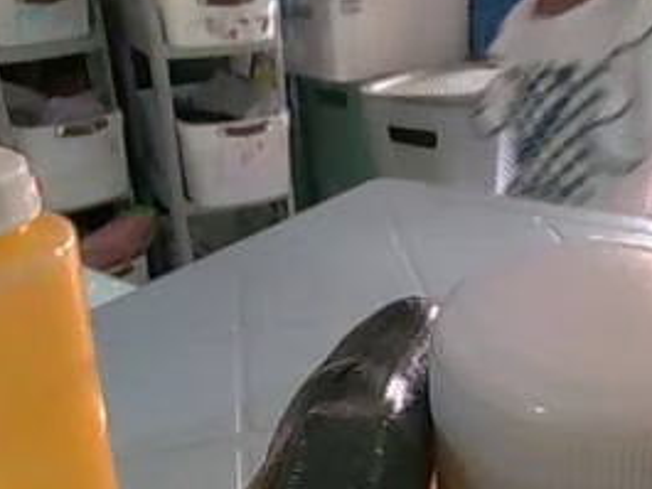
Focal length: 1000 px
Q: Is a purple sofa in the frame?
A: No
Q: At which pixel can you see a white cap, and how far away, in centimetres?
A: <604, 389>, 6.9cm
